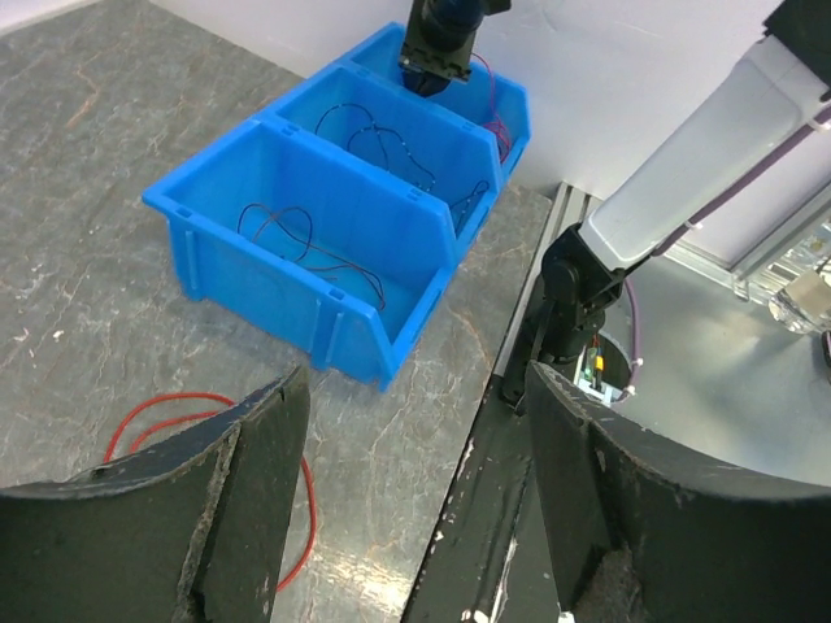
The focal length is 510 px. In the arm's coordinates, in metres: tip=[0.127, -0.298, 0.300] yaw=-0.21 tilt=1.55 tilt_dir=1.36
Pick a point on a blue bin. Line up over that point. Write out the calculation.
Blue bin: at (382, 226)
Where the gripper would land: (317, 583)
Error right in the picture ≈ 0.018 m
Error up in the picture ≈ 0.305 m
Picture right, in the arm's axes = (cos(yaw), sin(yaw)) = (cos(-0.21), sin(-0.21)) = (0.978, -0.208)
Picture up, in the arm's axes = (-sin(yaw), cos(yaw)) = (0.208, 0.978)
Move = error right * picture right + error up * picture up = 0.018 * (0.978, -0.208) + 0.305 * (0.208, 0.978) = (0.081, 0.295) m
Goal = tip + move = (0.127, -0.298) + (0.081, 0.295) = (0.208, -0.003) m
Distance to move = sqrt(0.081^2 + 0.295^2) = 0.306 m
Lined up already (within 0.02 m)? 0.306 >= 0.02, so no
